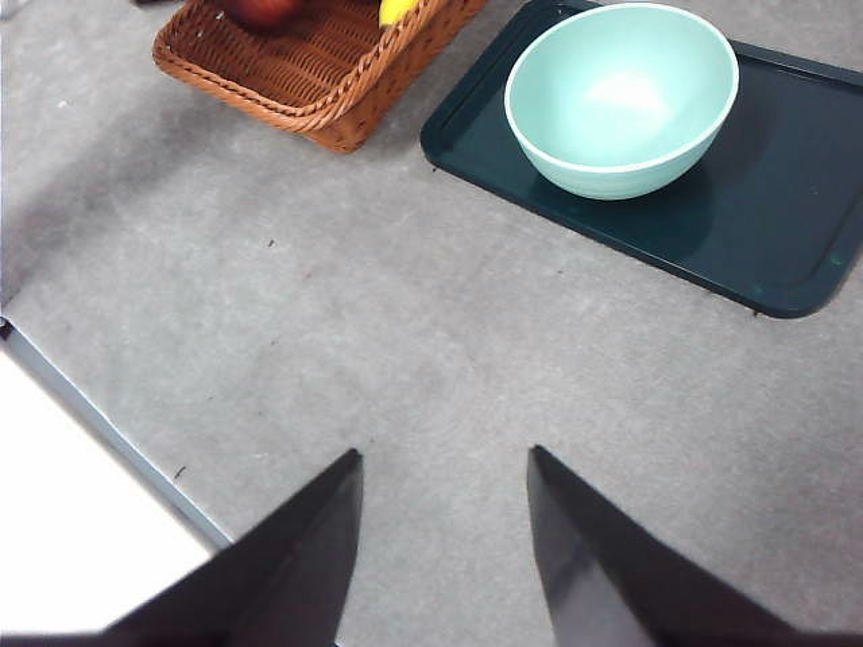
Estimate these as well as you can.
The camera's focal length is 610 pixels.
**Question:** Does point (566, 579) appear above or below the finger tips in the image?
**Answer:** Point (566, 579) appears below the finger tips in the image.

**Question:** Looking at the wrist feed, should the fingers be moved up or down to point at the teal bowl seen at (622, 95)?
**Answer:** In the camera picture, the jaws need to travel toward the teal bowl by going up.

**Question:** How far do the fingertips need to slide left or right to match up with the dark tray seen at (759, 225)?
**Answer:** Seen from the wrist camera, the dark tray is offset from the fingertips by 17.1 cm right.

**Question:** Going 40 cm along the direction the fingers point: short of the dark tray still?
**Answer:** no

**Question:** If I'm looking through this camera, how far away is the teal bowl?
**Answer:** The depth of the teal bowl is 38.3 cm.

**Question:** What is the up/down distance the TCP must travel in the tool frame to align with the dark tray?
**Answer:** Aligning the fingers with the dark tray, as seen in the wrist camera, takes a vertical move of 0.1 cm up.

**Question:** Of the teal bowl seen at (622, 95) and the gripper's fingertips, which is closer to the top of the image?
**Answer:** The teal bowl seen at (622, 95) is nearer the top of the image than the gripper's fingertips.

